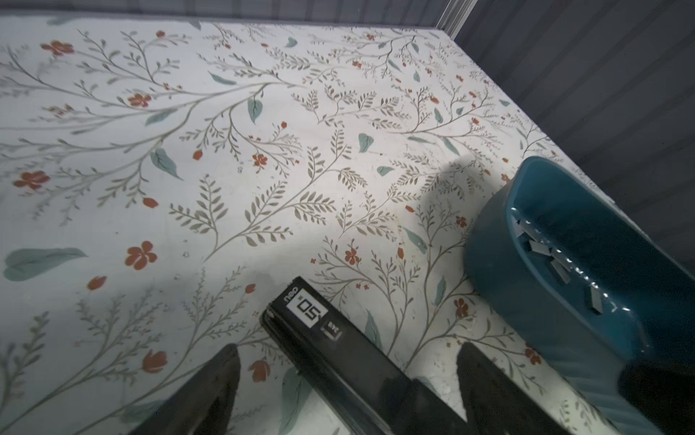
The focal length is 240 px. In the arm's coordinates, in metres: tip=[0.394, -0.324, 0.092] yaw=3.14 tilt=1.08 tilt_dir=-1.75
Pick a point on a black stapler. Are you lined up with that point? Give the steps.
Black stapler: pixel (338, 349)
Where the gripper would land if lowered straight down: (323, 366)
Error right in the picture: about 0.007 m
Error up in the picture: about 0.007 m
Picture right, in the arm's axes = (cos(yaw), sin(yaw)) = (cos(3.14), sin(3.14)) = (-1.000, 0.002)
Picture up, in the arm's axes = (-sin(yaw), cos(yaw)) = (-0.002, -1.000)
Move = error right * picture right + error up * picture up = 0.007 * (-1.000, 0.002) + 0.007 * (-0.002, -1.000) = (-0.007, -0.007) m
Target = tip + move = (0.394, -0.324) + (-0.007, -0.007) = (0.387, -0.331) m
Length of the move = sqrt((-0.007)^2 + (-0.007)^2) = 0.010 m
Lined up (within 0.02 m)? 0.010 < 0.02, so yes
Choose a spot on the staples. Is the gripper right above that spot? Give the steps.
Staples: pixel (562, 274)
Where the gripper would land if lowered straight down: (323, 366)
Error right in the picture: about 0.266 m
Error up in the picture: about 0.085 m
Picture right, in the arm's axes = (cos(yaw), sin(yaw)) = (cos(3.14), sin(3.14)) = (-1.000, 0.002)
Picture up, in the arm's axes = (-sin(yaw), cos(yaw)) = (-0.002, -1.000)
Move = error right * picture right + error up * picture up = 0.266 * (-1.000, 0.002) + 0.085 * (-0.002, -1.000) = (-0.266, -0.084) m
Target = tip + move = (0.394, -0.324) + (-0.266, -0.084) = (0.128, -0.408) m
Length of the move = sqrt((-0.266)^2 + (-0.084)^2) = 0.279 m
Lined up (within 0.02 m)? 0.279 >= 0.02, so no
